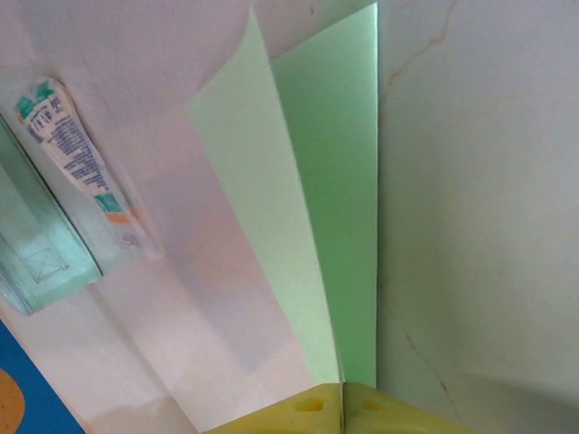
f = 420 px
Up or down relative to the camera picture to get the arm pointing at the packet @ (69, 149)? up
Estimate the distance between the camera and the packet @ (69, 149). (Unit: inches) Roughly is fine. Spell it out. ten inches
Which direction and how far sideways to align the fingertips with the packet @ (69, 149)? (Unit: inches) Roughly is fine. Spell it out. left seven inches
